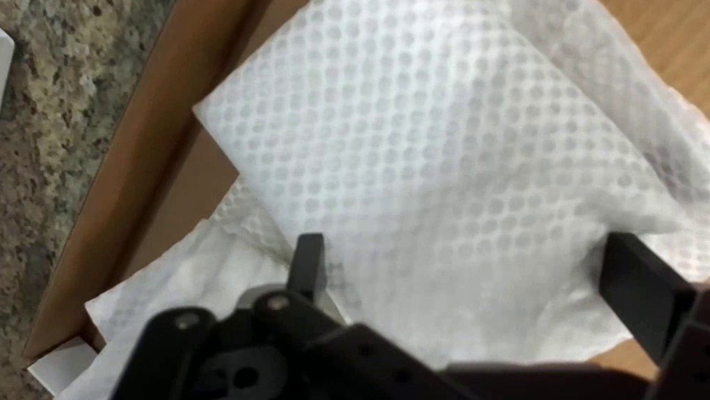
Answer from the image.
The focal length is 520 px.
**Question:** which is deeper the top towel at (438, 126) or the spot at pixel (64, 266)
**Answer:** The spot at pixel (64, 266) is further.

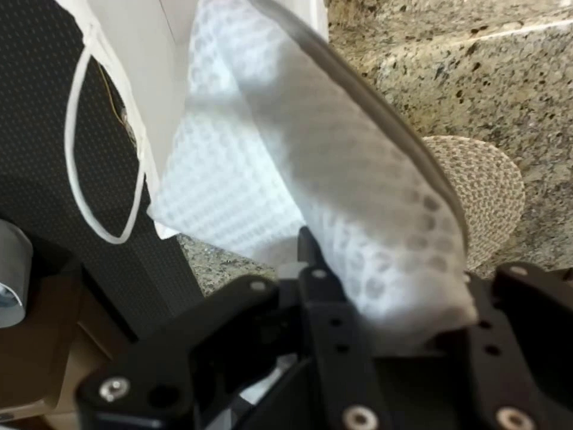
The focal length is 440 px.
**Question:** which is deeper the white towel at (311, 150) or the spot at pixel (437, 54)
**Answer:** The spot at pixel (437, 54) is further.

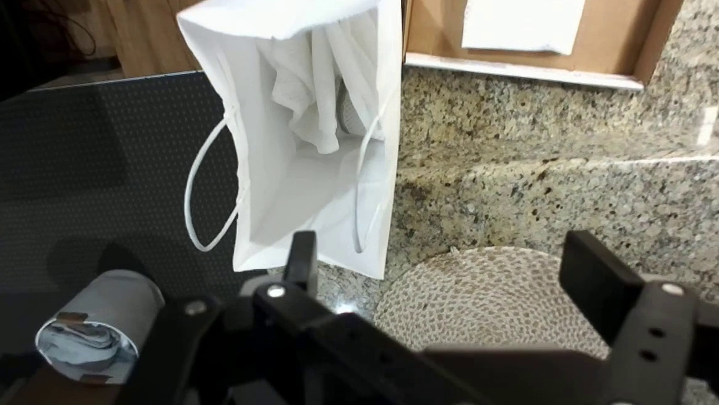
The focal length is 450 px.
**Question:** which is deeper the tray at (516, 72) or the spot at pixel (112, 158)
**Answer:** The spot at pixel (112, 158) is further.

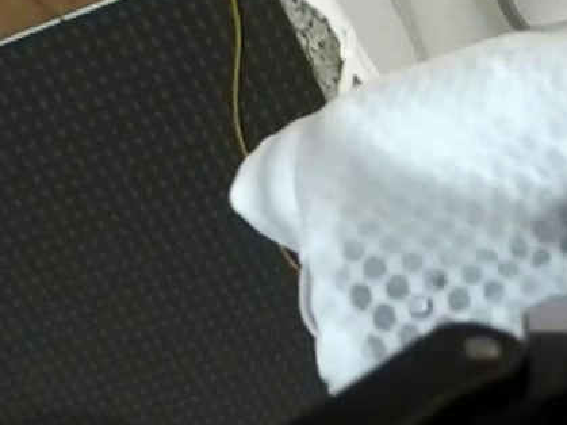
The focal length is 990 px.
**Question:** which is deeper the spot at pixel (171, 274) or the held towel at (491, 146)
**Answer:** The spot at pixel (171, 274) is further.

